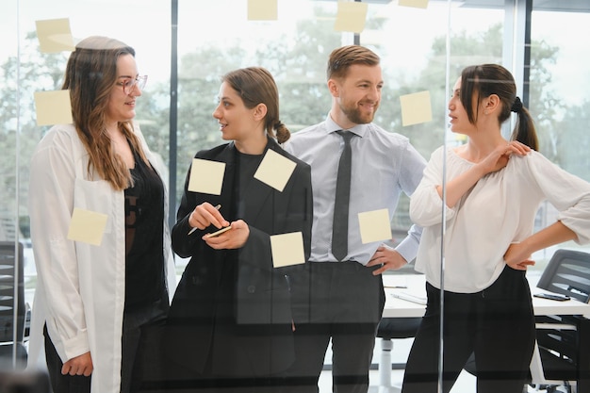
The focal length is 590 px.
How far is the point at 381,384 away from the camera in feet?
7.39

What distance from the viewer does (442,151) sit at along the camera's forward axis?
7.37ft

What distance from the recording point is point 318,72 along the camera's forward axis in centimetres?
219

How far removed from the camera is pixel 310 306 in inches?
85.5

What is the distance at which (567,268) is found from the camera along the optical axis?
2.36 meters

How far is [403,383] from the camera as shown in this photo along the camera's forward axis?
2.25 metres

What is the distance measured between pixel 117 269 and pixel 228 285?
1.30ft

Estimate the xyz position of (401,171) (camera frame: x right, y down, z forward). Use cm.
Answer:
(40, -9, 221)

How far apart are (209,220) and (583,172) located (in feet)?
4.85

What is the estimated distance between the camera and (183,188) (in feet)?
6.79

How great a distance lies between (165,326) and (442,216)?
108 cm

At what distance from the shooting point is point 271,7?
2.18 m

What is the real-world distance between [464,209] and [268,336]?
87 centimetres

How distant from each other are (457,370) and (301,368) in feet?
1.98

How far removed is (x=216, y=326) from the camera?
2123 mm

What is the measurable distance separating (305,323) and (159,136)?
2.85 feet

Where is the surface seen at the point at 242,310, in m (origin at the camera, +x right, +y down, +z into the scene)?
(-0.19, 0.42, 2.13)

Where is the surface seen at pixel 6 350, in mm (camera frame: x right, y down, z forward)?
(-1019, 542, 2068)
